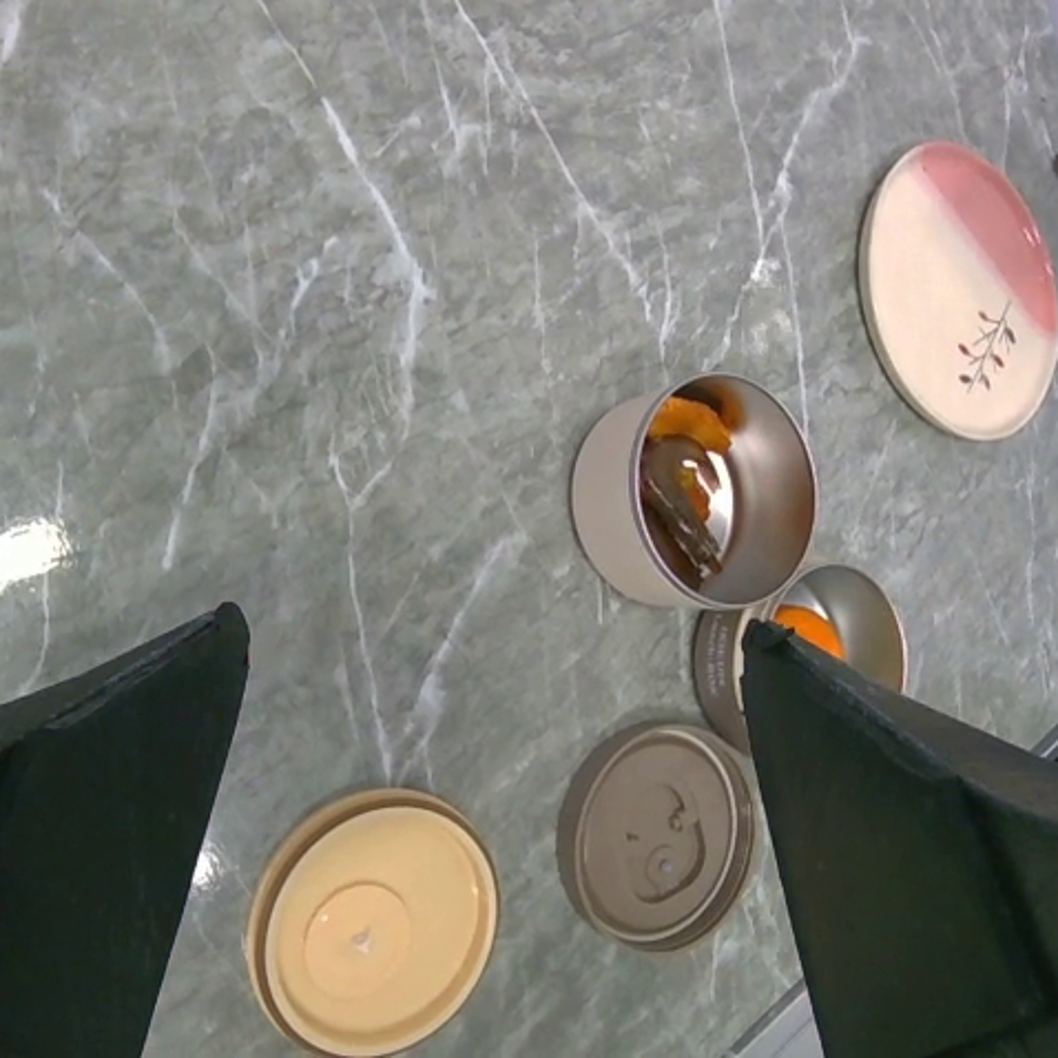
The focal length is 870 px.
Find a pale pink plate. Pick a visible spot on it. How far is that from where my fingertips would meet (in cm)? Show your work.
Where the fingertips would meet: at (491, 635), depth ~ 14.9 cm
Pale pink plate: at (955, 260), depth ~ 60.5 cm
Forward = object depth - fingertip depth = 60.5 - 14.9 = 45.6 cm
Right of the fingertips ~ 30.8 cm
Down from the fingertips ~ -20.9 cm
Total distance = sqrt(forward**2 + right**2 + down**2) = sqrt(45.6**2 + 30.8**2 + (-20.9)**2) = 58.9 cm
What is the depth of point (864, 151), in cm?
57.8
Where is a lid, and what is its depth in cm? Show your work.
Position in the image: (375, 915)
Edge pixels: (251, 924), (494, 924)
Size in the image = 494 - 251 = 243 px
Actual size ~ 11.0 cm
Depth = focal length * actual size / size in the image = 870 * 11.0 / 243 = 39.4 cm
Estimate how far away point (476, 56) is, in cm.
44.2
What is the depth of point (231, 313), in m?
0.375
